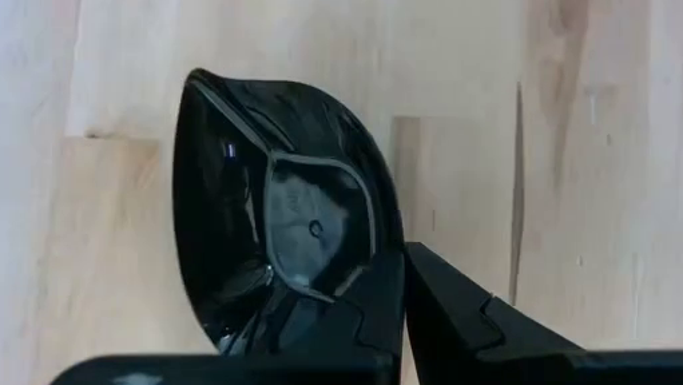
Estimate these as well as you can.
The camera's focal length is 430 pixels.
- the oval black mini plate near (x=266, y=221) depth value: 11.6 centimeters
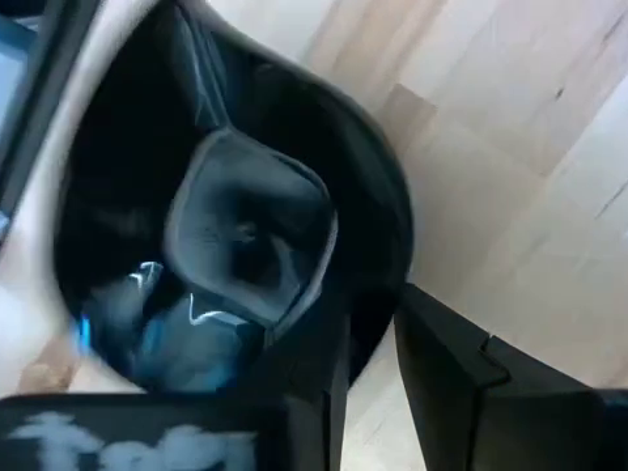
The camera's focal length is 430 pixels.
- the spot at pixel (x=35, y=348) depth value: 16.4 centimeters
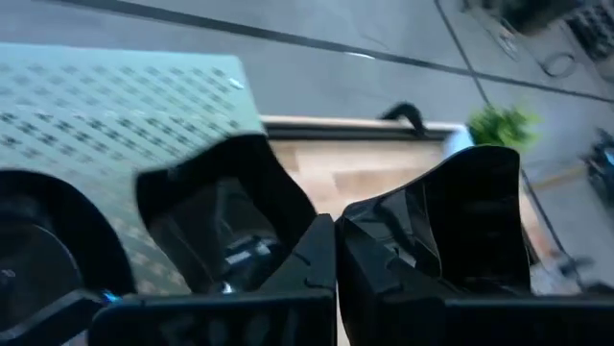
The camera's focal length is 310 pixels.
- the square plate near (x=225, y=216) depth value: 19.3 centimeters
